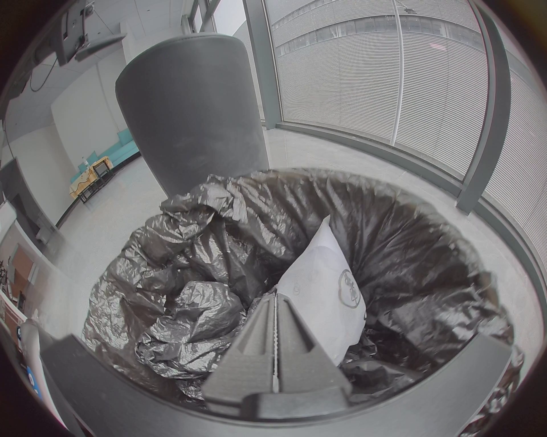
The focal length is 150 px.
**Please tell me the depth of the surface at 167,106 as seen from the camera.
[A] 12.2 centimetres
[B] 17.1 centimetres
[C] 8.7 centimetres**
B

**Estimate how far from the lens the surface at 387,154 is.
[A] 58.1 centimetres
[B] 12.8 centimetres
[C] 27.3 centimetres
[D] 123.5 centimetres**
A

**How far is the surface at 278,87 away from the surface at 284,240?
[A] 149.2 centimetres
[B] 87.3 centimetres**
A

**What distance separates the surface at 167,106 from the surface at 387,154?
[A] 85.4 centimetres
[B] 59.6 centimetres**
A

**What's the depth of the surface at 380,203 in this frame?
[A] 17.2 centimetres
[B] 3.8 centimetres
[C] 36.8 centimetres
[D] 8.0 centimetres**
D

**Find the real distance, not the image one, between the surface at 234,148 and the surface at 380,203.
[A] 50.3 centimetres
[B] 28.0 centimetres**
B

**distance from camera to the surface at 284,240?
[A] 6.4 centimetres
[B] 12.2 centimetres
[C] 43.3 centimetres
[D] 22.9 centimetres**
B

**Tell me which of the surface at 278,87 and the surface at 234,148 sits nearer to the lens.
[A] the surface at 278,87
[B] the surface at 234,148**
B

